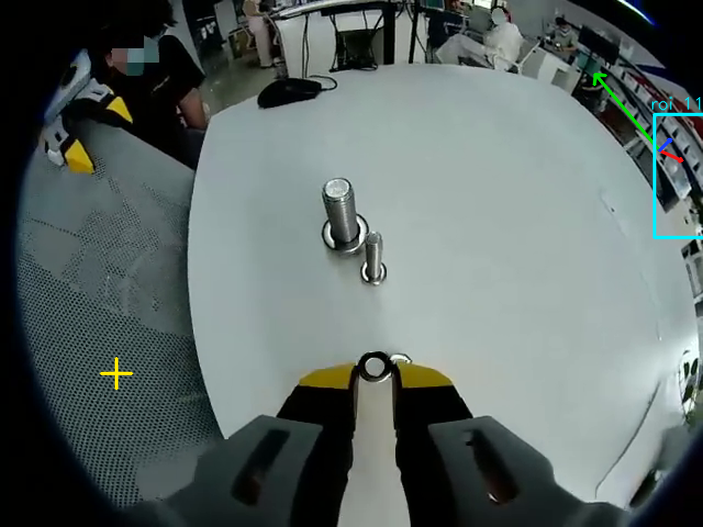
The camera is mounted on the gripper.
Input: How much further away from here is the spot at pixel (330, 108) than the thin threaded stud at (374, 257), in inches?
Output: 6 inches
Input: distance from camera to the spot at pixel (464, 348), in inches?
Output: 6 inches
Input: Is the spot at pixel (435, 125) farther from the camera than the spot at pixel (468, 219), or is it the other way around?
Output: The spot at pixel (435, 125)
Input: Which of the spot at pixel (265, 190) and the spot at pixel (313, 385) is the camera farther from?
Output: The spot at pixel (265, 190)
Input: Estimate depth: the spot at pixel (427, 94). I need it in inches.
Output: 12 inches
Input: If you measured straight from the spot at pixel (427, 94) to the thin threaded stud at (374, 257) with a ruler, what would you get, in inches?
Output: 13 inches
